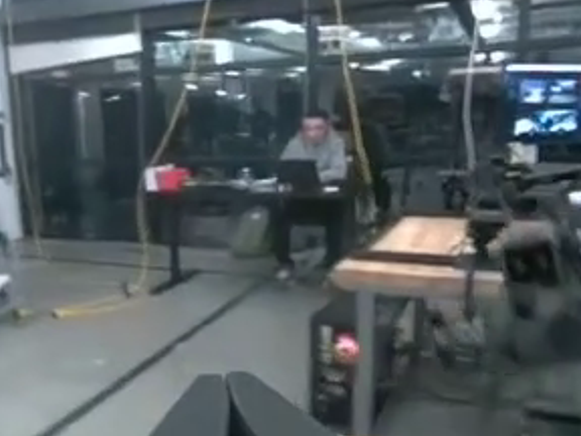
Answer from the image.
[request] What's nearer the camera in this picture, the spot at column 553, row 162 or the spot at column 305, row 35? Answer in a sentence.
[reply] In this photo, of the spot at column 553, row 162 and the spot at column 305, row 35, the one closer to the camera is the spot at column 553, row 162.
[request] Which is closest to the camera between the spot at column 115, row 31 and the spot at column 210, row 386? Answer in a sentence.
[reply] Of the spot at column 115, row 31 and the spot at column 210, row 386, the lower depth value goes to the spot at column 210, row 386.
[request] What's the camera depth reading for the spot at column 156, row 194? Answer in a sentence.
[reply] The range from the camera to the spot at column 156, row 194 is 436 cm.
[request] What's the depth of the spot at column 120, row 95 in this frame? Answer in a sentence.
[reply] The distance between the lens and the spot at column 120, row 95 is 493 cm.
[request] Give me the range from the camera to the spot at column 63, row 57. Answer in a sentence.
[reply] The depth of the spot at column 63, row 57 is 502 cm.
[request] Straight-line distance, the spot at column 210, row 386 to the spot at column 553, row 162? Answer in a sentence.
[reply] The estimated distance from the spot at column 553, row 162 to the spot at column 210, row 386 is 328 cm.
